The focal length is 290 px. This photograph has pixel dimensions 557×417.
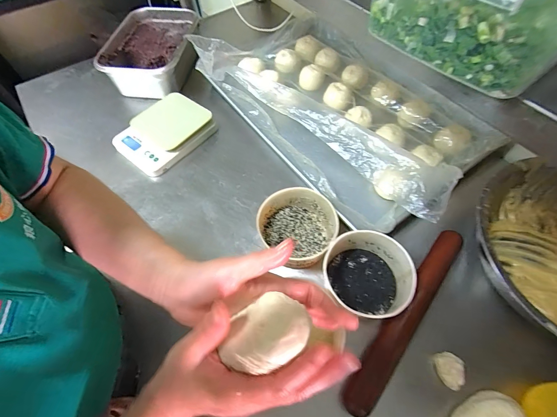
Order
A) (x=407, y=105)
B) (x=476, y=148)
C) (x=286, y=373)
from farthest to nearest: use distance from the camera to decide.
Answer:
(x=407, y=105) > (x=476, y=148) > (x=286, y=373)

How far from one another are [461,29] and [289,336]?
0.30 metres

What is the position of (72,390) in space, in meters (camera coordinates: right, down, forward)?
(-0.173, 0.153, 0.241)

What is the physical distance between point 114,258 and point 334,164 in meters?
0.46

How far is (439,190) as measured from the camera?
42.1 centimetres

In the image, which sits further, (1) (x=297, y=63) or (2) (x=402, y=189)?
(1) (x=297, y=63)

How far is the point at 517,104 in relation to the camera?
27.8cm

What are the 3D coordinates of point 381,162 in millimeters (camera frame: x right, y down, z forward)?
(163, -72, 454)

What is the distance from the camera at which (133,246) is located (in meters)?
0.28

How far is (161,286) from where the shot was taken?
0.838 ft

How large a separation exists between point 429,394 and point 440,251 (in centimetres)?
21.3

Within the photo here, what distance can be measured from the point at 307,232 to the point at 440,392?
30.7cm

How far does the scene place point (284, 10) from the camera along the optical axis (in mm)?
1006

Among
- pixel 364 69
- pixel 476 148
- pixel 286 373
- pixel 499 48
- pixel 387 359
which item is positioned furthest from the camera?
pixel 364 69

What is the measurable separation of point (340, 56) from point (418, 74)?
1.527 feet

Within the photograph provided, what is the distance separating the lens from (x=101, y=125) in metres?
0.74

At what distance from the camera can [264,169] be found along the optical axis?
24.24 inches

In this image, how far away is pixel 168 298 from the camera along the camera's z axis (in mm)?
252

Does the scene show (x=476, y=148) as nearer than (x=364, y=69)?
Yes

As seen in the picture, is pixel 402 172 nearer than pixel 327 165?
Yes

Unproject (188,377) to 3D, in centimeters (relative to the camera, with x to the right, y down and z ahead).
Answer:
(-7.1, 13.2, 22.5)

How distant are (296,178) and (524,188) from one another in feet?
1.34

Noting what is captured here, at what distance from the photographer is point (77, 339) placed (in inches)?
10.46
